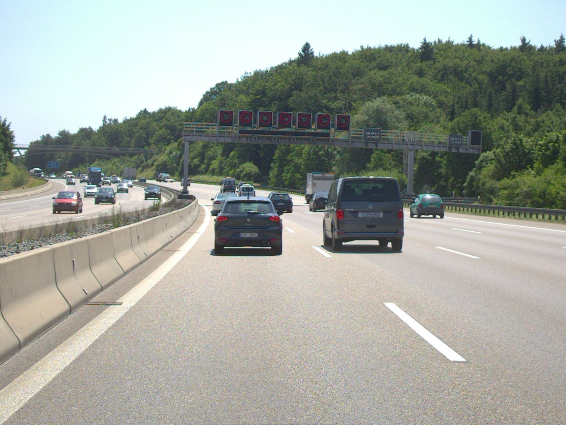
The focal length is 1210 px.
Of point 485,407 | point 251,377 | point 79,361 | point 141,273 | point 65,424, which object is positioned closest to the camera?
point 65,424

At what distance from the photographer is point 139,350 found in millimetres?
11675

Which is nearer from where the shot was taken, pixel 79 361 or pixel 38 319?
pixel 79 361

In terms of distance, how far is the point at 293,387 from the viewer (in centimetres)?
954

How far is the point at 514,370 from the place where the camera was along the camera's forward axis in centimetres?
1051

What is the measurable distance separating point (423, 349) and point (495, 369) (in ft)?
4.73

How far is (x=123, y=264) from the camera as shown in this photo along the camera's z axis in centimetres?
2147

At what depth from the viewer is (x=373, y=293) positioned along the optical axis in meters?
18.4

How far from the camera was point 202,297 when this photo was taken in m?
17.5

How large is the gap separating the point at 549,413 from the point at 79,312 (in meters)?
7.76

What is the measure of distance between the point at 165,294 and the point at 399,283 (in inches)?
175

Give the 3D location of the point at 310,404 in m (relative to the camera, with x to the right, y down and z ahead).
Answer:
(0.20, 1.38, 8.76)

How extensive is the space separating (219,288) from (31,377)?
913cm

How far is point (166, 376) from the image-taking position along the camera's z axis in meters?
10.1

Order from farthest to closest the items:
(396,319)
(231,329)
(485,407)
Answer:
(396,319) > (231,329) > (485,407)

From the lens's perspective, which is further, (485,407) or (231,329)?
(231,329)

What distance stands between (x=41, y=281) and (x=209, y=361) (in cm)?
337

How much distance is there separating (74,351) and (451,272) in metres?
13.0

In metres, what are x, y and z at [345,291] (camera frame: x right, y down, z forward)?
(0.97, 1.21, 18.78)

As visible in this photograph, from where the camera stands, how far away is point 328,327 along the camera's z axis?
13.9 metres

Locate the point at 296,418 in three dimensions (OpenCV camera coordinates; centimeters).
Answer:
(9, 138, 821)

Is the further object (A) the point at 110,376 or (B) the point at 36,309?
(B) the point at 36,309

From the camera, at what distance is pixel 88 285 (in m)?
16.5
